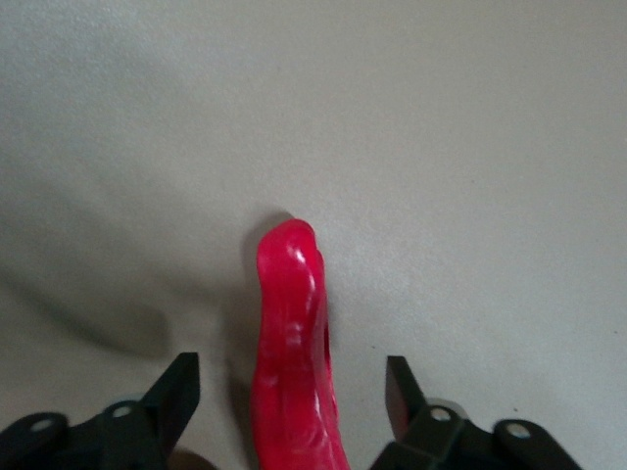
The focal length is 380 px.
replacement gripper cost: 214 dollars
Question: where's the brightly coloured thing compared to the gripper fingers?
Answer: between the two fingers

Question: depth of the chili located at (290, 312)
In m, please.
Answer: Roughly 0.146m.

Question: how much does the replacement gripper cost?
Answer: 214 dollars

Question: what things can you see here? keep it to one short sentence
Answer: there's a glossy pinkish-red object and two black gripper fingers on a plain pale surface.

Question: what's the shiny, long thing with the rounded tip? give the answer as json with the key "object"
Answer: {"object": "glossy pinkish-red item, maybe a toy pepper"}

